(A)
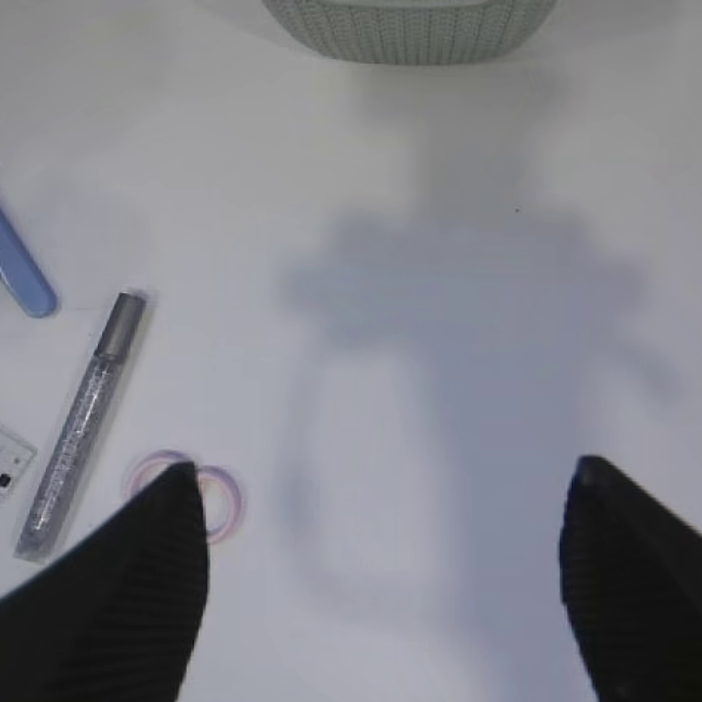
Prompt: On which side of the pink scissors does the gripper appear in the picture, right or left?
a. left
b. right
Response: b

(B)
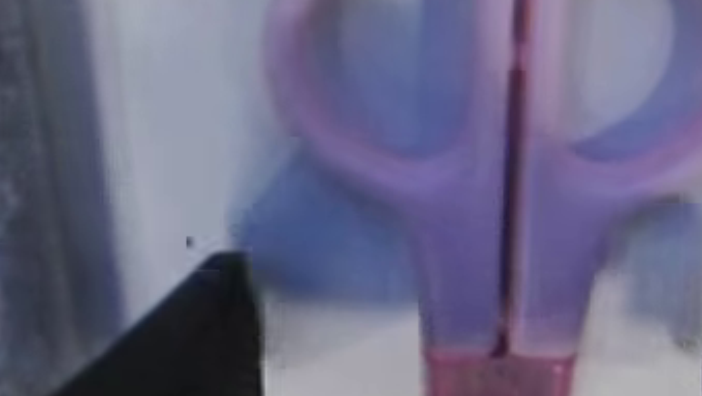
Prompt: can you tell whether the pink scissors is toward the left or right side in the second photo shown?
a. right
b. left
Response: a

